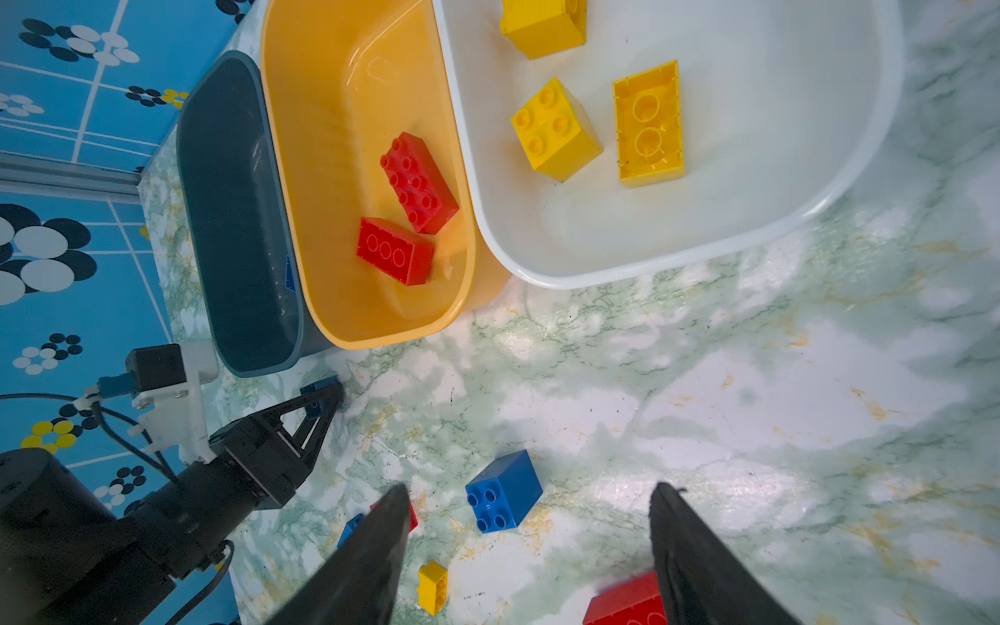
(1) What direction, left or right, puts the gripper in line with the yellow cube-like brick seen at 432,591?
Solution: Left.
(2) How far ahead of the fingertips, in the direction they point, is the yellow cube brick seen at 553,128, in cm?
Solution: Approximately 13.6 cm.
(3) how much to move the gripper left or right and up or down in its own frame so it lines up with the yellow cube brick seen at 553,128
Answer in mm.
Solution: Right 16 mm, up 82 mm.
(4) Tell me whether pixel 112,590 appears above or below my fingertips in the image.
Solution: Below.
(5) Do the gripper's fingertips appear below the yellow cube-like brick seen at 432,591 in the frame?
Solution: No.
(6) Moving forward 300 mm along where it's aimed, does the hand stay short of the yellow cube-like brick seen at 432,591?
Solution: No.
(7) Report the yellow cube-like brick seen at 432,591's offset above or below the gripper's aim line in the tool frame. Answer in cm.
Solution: Down 25.6 cm.
